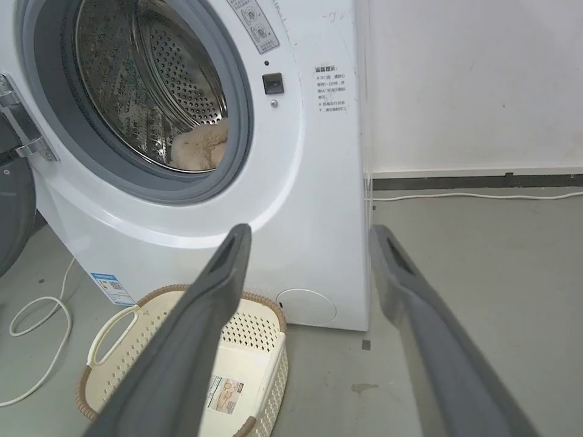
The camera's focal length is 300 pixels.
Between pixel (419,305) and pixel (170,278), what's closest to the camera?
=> pixel (419,305)
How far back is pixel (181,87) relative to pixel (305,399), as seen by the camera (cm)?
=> 21.4
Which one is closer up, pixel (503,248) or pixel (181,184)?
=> pixel (181,184)
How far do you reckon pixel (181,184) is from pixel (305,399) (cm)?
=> 42.9
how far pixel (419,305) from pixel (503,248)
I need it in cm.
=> 78.0
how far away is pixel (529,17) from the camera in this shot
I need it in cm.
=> 61.7
